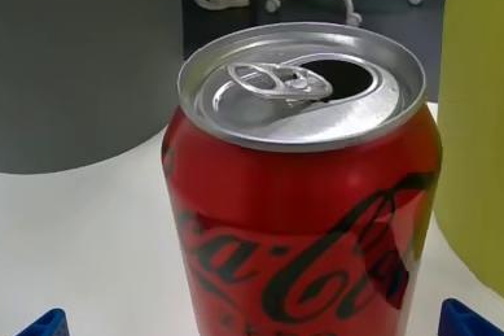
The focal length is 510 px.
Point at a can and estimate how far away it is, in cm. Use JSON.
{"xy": [301, 239], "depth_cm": 9.9}
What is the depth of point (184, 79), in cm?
11.6
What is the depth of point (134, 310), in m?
0.215
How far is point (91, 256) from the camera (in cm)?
24.2
